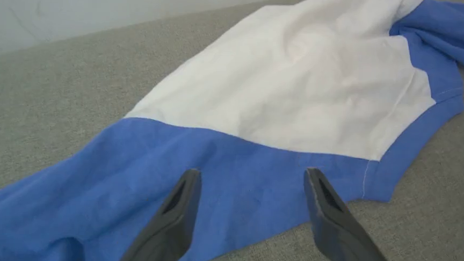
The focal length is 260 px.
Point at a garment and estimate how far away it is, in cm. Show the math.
Location: (322, 89)
Opposite edges: (201, 52), (277, 233)
Size in the image = sqrt((277 - 201)^2 + (233 - 52)^2) = 196 px
Actual size: about 16.1 cm
Distance from the camera = focal length * actual size / size in the image = 260 * 16.1 / 196 = 21.4 cm
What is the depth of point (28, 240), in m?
0.149
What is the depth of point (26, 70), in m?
0.281
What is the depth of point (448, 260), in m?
0.186
